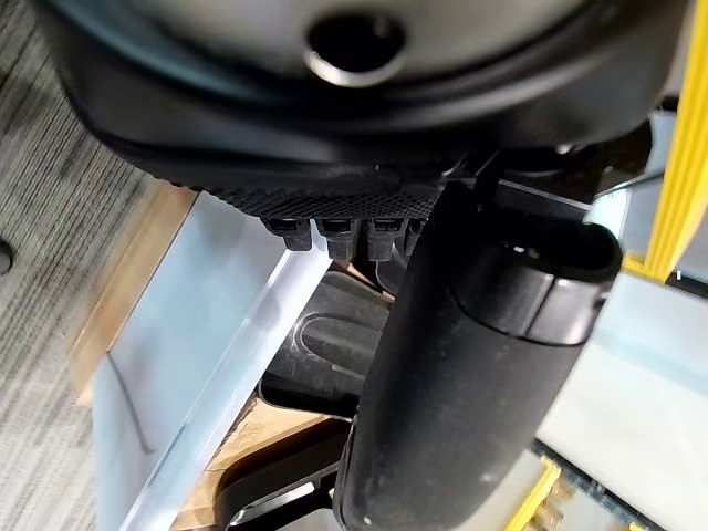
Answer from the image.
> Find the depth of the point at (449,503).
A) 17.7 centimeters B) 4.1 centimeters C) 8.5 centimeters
C
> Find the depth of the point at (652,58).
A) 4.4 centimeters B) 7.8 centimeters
A
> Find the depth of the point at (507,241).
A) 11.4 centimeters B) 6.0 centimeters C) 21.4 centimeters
B
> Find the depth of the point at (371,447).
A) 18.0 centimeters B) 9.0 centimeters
B
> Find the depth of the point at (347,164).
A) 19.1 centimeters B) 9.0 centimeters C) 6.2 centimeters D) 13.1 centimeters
C
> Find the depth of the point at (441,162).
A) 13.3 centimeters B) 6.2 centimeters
B
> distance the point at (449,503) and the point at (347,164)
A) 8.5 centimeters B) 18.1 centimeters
A
